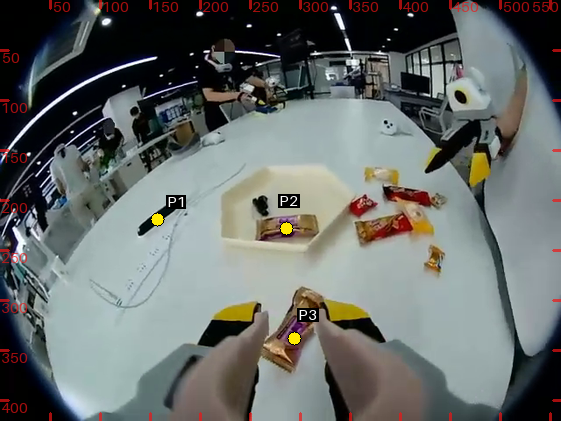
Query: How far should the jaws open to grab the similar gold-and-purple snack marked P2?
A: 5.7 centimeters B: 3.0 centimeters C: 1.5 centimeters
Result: B
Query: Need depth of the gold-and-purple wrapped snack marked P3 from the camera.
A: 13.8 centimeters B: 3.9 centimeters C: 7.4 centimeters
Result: A
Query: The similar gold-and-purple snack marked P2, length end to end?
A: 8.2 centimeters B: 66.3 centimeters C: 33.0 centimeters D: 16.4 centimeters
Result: A
